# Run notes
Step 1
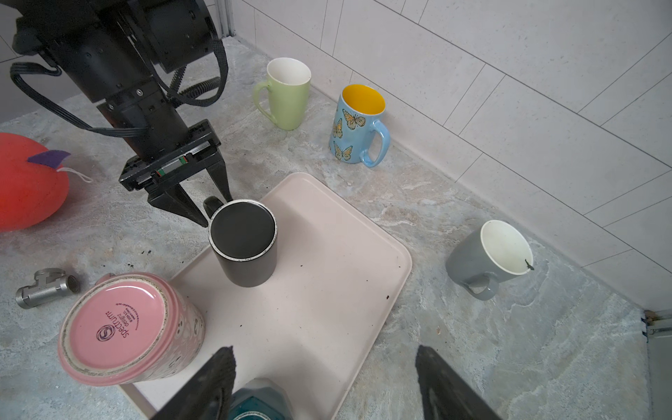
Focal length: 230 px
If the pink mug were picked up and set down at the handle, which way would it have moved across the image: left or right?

Right.

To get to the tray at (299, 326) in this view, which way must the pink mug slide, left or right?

Right.

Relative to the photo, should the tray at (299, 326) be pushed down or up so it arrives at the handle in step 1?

Up.

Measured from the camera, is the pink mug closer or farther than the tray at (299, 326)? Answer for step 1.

Closer.

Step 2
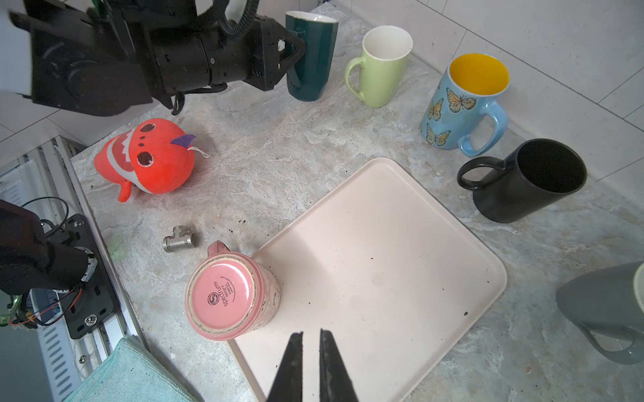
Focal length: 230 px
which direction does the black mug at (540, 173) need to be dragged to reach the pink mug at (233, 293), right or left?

Left.

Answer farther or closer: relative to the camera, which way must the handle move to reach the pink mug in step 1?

Closer.

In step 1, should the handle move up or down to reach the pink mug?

Down.

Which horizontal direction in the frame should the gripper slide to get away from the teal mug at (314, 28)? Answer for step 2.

Left.

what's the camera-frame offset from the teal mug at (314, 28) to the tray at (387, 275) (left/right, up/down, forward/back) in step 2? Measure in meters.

Right 0.114 metres, then down 0.346 metres, then forward 0.012 metres.

